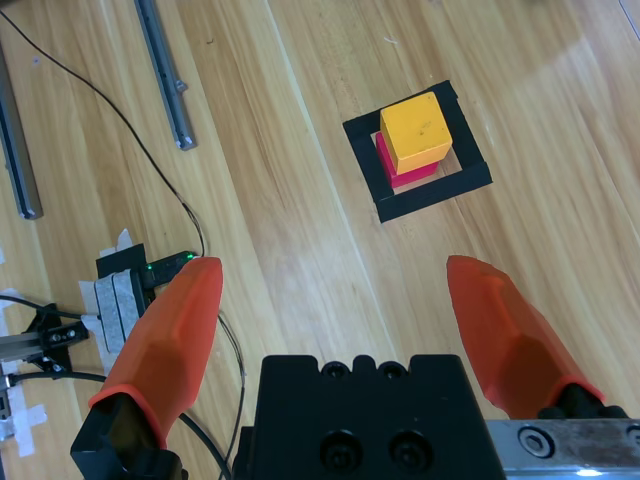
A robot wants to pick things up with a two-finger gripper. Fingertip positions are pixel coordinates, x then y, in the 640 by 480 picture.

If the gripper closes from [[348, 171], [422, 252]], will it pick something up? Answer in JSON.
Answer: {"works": false, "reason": "misses"}

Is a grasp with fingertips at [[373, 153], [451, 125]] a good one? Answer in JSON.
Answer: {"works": true}

